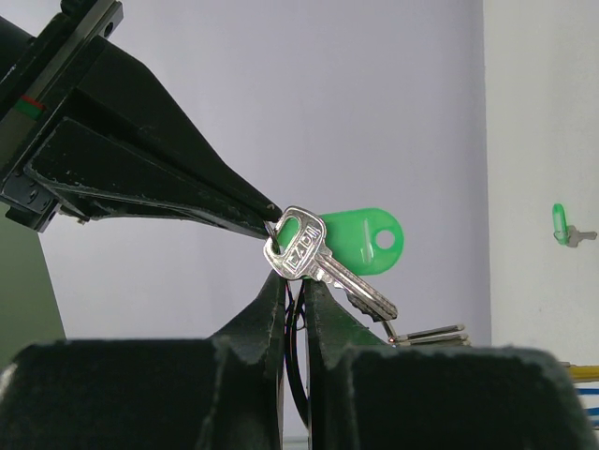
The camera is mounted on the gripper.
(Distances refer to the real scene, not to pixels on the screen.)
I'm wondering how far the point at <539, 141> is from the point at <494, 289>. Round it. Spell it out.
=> thirty centimetres
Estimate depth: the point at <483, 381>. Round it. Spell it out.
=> three centimetres
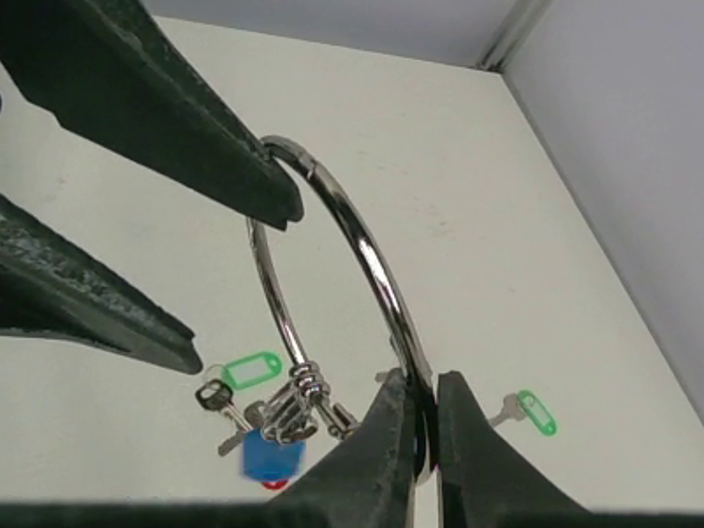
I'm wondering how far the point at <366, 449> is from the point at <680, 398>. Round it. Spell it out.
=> seventy-one centimetres
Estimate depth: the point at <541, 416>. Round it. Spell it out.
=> sixty-one centimetres
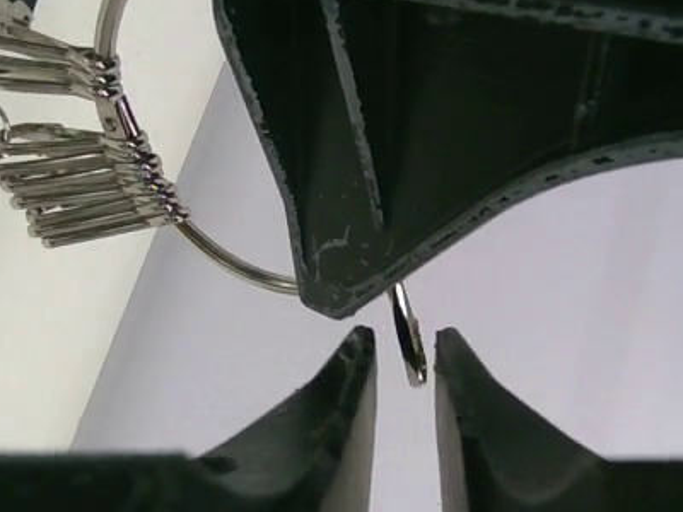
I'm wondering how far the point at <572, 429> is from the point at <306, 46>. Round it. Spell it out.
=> sixty-nine centimetres
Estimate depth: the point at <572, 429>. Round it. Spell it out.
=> seventy-one centimetres
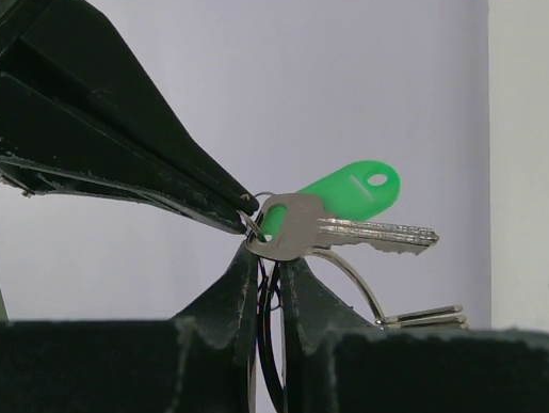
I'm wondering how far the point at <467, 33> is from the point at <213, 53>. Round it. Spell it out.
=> thirty-nine centimetres
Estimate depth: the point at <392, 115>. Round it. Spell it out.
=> sixty-seven centimetres
